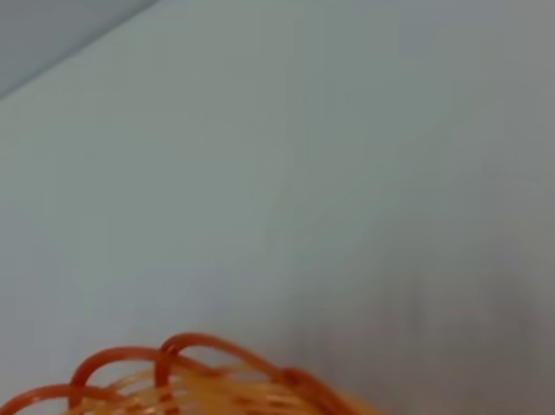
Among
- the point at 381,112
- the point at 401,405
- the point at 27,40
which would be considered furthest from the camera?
the point at 27,40

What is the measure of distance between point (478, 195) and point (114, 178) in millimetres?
160

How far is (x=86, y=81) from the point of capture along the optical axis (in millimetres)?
416

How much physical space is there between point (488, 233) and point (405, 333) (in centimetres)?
3.3

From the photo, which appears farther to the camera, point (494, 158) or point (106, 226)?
point (106, 226)

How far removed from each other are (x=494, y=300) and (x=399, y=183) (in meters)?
0.05

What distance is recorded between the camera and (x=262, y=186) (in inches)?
12.43

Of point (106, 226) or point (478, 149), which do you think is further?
point (106, 226)

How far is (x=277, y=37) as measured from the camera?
34.0cm

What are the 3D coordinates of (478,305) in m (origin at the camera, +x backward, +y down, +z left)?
(-0.247, 0.023, -0.048)

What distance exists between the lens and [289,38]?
33.6cm

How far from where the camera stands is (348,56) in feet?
1.03

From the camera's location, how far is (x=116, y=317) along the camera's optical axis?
1.112 ft

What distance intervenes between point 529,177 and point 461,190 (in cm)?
1.9

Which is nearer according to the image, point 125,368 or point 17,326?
point 125,368

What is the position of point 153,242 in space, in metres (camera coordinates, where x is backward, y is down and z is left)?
(-0.341, 0.012, 0.042)

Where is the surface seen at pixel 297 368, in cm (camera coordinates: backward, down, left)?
(-27.6, 4.3, -0.5)

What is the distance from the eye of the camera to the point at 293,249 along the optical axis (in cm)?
29.5

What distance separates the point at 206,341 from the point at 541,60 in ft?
0.41

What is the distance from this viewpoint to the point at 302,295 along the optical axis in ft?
0.94

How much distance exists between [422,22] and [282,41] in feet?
0.19

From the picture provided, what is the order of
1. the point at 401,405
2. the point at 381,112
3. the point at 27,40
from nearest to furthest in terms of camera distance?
the point at 401,405
the point at 381,112
the point at 27,40

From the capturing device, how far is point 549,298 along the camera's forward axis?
236 millimetres
